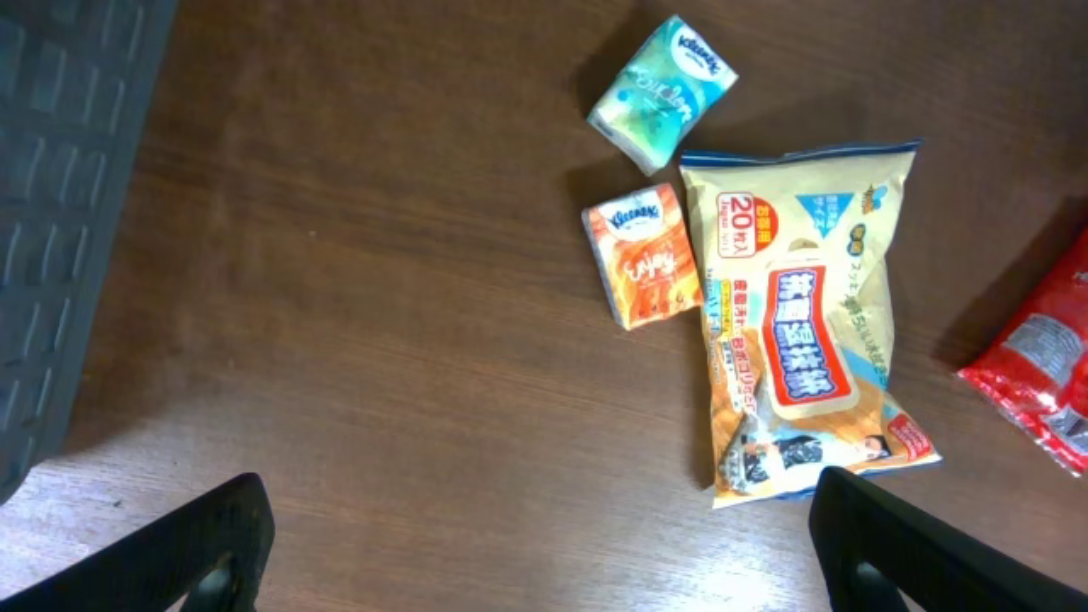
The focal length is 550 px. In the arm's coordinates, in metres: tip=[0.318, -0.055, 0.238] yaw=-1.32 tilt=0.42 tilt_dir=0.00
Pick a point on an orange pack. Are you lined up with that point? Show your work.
Orange pack: at (636, 230)
Going straight down, the gripper lands at: (499, 339)
Offset right in the picture ≈ 0.075 m
Offset up in the picture ≈ 0.066 m
Picture right, in the arm's axes = (cos(yaw), sin(yaw)) = (cos(-1.32), sin(-1.32)) = (0.248, -0.969)
Picture up, in the arm's axes = (-sin(yaw), cos(yaw)) = (0.969, 0.248)
Move = offset right × picture right + offset up × picture up = 0.075 × (0.248, -0.969) + 0.066 × (0.969, 0.248) = (0.083, -0.056) m
New position = tip + move = (0.318, -0.055) + (0.083, -0.056) = (0.401, -0.111) m
Distance to move = √(0.083² + (-0.056)²) = 0.100 m
Lined up (within 0.02 m)? 0.100 ≥ 0.02, so no
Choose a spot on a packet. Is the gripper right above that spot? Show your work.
Packet: at (674, 79)
Going straight down, the gripper lands at: (499, 339)
Offset right in the picture ≈ 0.094 m
Offset up in the picture ≈ 0.149 m
Picture right, in the arm's axes = (cos(yaw), sin(yaw)) = (cos(-1.32), sin(-1.32)) = (0.248, -0.969)
Picture up, in the arm's axes = (-sin(yaw), cos(yaw)) = (0.969, 0.248)
Move = offset right × picture right + offset up × picture up = 0.094 × (0.248, -0.969) + 0.149 × (0.969, 0.248) = (0.168, -0.054) m
New position = tip + move = (0.318, -0.055) + (0.168, -0.054) = (0.486, -0.109) m
Distance to move = √(0.168² + (-0.054)²) = 0.176 m
Lined up (within 0.02 m)? 0.176 ≥ 0.02, so no
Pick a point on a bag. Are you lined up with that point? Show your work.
Bag: at (1029, 373)
Going straight down, the gripper lands at: (499, 339)
Offset right in the picture ≈ 0.337 m
Offset up in the picture ≈ -0.018 m
Picture right, in the arm's axes = (cos(yaw), sin(yaw)) = (cos(-1.32), sin(-1.32)) = (0.248, -0.969)
Picture up, in the arm's axes = (-sin(yaw), cos(yaw)) = (0.969, 0.248)
Move = offset right × picture right + offset up × picture up = 0.337 × (0.248, -0.969) + (-0.018) × (0.969, 0.248) = (0.066, -0.331) m
New position = tip + move = (0.318, -0.055) + (0.066, -0.331) = (0.384, -0.386) m
Distance to move = √(0.066² + (-0.331)²) = 0.338 m
Lined up (within 0.02 m)? 0.338 ≥ 0.02, so no
